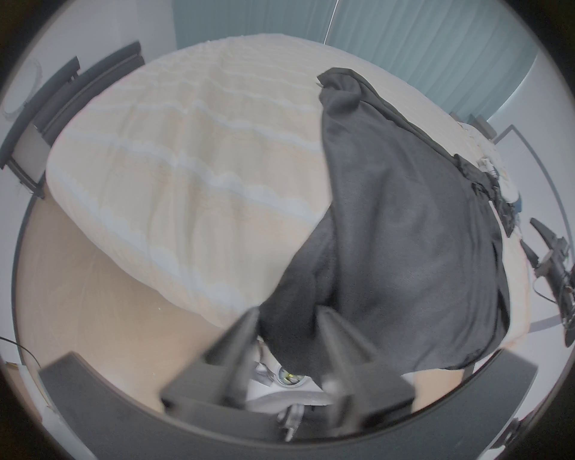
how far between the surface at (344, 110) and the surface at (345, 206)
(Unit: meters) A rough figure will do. Estimated: 0.16 meters.
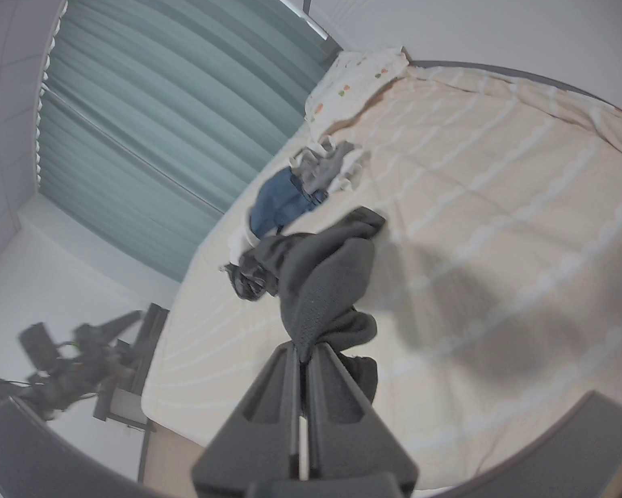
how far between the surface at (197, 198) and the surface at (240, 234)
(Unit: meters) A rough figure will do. Estimated: 1.68 meters.
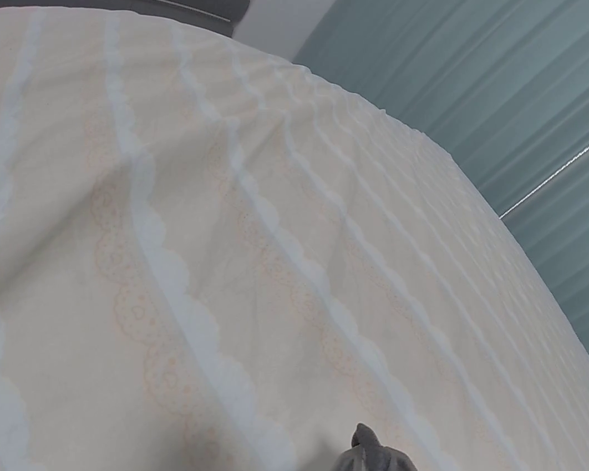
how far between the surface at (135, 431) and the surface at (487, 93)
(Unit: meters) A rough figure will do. Estimated: 1.56 meters.
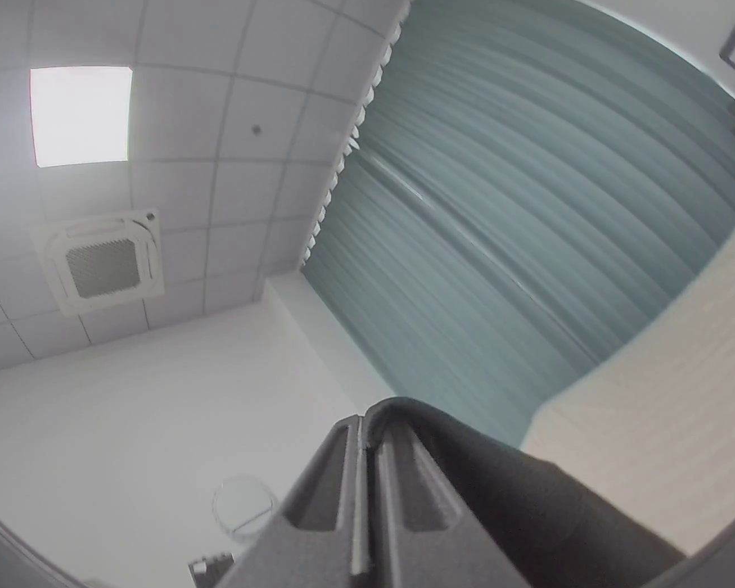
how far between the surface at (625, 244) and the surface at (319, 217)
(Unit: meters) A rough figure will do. Estimated: 2.70 meters.
